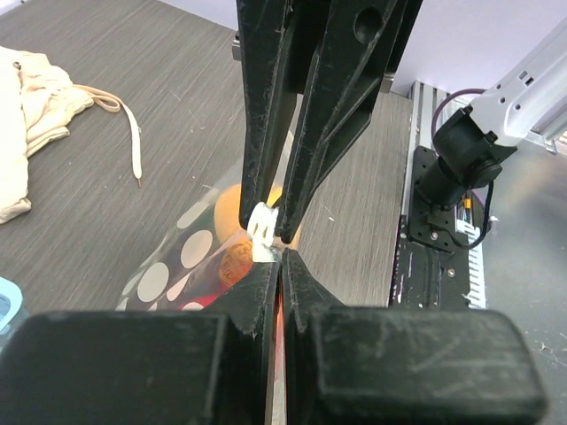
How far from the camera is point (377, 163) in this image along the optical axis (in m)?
0.564

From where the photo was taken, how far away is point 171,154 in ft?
1.572

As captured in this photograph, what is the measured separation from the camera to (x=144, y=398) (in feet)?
0.098

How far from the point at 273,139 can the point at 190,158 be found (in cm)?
37.8

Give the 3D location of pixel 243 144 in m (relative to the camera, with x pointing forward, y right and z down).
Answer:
(0.519, -0.060, -0.104)

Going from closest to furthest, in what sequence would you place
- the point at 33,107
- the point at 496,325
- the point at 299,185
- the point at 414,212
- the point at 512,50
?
the point at 496,325
the point at 299,185
the point at 33,107
the point at 414,212
the point at 512,50

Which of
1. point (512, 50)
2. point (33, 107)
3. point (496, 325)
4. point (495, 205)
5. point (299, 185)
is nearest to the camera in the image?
point (496, 325)

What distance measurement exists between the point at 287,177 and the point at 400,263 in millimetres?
381

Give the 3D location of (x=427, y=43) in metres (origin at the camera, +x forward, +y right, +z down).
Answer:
(0.668, 0.279, -0.331)

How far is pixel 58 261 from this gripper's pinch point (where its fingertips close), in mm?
323

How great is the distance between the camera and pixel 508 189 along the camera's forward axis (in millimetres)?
600

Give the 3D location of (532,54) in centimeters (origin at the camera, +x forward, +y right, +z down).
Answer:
(36.7, 26.5, -17.1)

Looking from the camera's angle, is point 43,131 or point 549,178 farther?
point 549,178

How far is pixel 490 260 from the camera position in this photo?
500 mm

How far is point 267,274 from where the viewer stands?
0.353 ft

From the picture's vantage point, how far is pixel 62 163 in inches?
17.03

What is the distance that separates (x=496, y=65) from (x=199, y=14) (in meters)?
0.594

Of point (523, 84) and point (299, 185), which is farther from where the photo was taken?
point (523, 84)

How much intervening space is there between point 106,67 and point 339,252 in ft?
1.517

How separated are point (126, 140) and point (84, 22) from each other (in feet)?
0.955

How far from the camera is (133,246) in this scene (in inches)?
15.52

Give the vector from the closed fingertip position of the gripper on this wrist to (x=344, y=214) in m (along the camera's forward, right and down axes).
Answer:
(0.340, 0.088, -0.016)

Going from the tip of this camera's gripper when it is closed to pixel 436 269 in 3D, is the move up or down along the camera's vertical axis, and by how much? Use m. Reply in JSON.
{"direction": "down", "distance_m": 0.058}

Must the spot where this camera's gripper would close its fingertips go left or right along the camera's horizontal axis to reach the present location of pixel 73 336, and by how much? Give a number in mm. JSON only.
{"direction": "left", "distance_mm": 18}

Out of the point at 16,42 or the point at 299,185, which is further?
the point at 16,42

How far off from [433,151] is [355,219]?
0.223 metres

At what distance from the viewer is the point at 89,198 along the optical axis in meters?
0.415
